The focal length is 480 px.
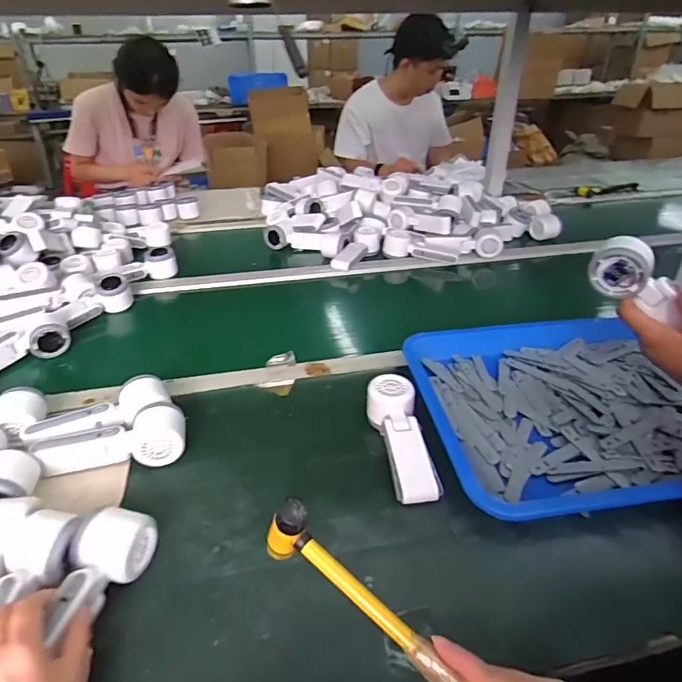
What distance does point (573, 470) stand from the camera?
1.859 feet

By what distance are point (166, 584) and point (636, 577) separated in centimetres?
43.8

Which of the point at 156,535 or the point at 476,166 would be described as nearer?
the point at 156,535

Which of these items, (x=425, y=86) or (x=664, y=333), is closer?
(x=664, y=333)

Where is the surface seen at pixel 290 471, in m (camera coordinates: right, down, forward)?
(-0.060, 0.152, 0.580)

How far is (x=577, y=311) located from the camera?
161.3 cm

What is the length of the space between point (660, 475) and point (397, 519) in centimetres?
29.3

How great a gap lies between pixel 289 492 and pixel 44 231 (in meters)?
0.780

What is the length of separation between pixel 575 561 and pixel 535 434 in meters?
0.164

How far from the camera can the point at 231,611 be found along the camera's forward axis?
44.8 cm

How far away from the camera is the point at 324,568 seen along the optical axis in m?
0.374

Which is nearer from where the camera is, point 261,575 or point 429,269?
point 261,575

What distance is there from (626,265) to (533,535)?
0.988 feet

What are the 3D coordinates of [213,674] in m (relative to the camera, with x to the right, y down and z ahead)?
(-0.105, 0.270, 0.410)

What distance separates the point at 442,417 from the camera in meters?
0.605

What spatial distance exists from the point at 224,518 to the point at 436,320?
0.804 metres

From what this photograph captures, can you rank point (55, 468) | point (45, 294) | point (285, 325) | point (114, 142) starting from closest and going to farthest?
point (55, 468)
point (45, 294)
point (285, 325)
point (114, 142)

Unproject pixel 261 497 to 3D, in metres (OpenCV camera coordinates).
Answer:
(-0.090, 0.172, 0.549)

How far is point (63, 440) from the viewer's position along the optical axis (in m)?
0.554

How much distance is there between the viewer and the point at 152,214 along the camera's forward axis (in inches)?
50.38

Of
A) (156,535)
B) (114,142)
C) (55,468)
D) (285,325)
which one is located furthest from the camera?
(114,142)

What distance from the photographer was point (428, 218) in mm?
1135

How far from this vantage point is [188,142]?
1762mm
